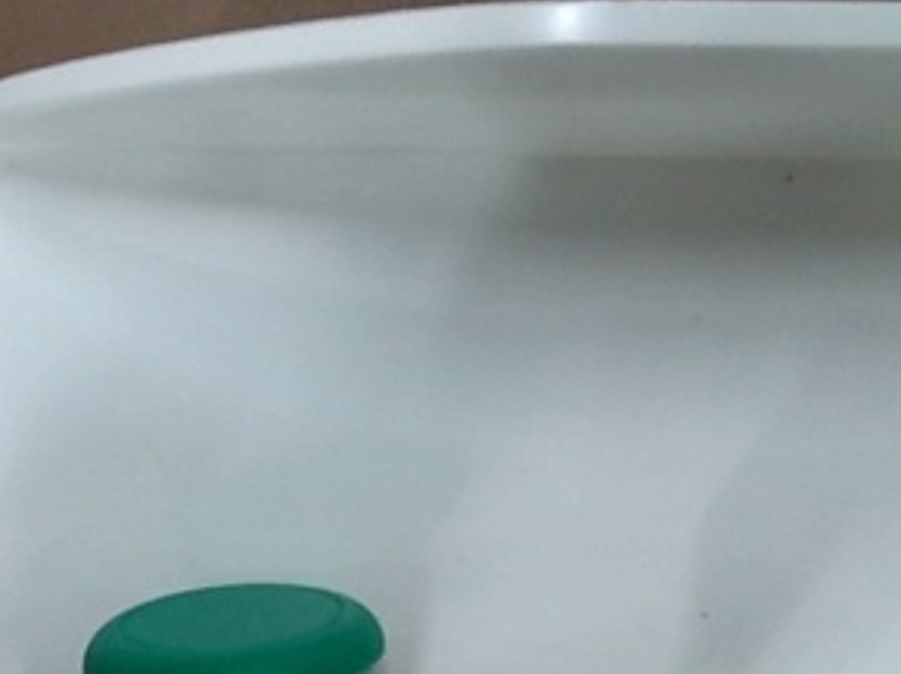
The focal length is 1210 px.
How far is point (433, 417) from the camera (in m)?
0.174
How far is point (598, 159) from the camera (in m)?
0.171
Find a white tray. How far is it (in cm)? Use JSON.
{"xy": [796, 402], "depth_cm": 17.4}
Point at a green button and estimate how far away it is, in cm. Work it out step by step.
Pixel: (243, 647)
Endpoints: (88, 649), (383, 649)
Apparent span = 383 − 88 = 295 px
Physical span ≈ 3.7 cm
Depth = focal length × physical span / apparent span = 1210 × 3.7 / 295 = 15.2 cm
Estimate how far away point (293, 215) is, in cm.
17.2
